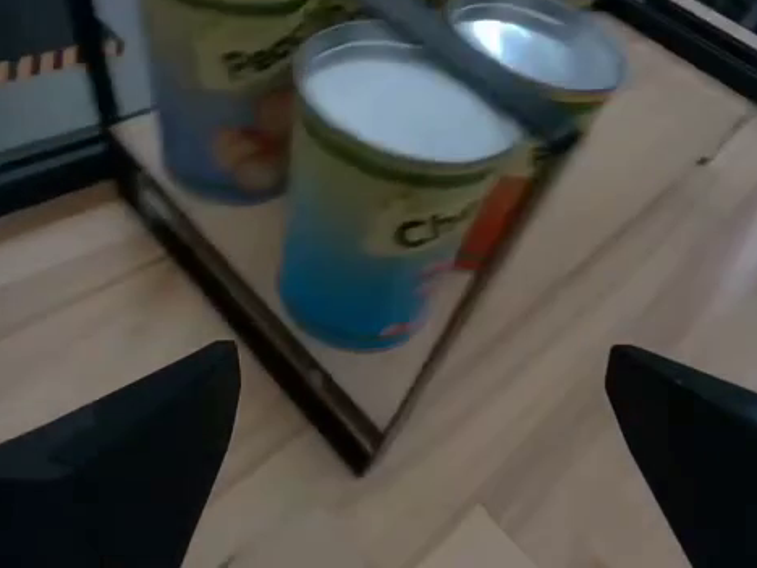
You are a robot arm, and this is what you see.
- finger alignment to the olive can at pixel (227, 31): Left by 0.062 m, up by 0.074 m.
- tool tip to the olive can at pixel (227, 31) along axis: 0.089 m.
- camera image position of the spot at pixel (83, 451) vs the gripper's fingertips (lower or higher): Lower.
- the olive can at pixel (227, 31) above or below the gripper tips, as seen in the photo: Above.
